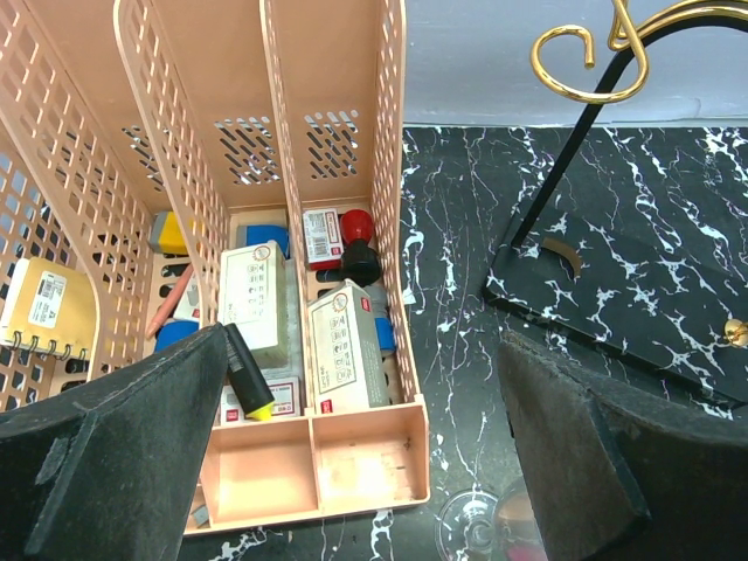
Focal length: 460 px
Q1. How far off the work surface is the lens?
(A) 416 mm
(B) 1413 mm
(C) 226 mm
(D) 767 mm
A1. A

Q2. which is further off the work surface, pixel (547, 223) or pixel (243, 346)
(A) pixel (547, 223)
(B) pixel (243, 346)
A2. B

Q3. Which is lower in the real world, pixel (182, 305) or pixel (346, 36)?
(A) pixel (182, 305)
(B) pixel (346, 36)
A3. A

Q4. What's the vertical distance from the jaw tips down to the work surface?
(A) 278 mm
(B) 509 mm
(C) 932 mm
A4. A

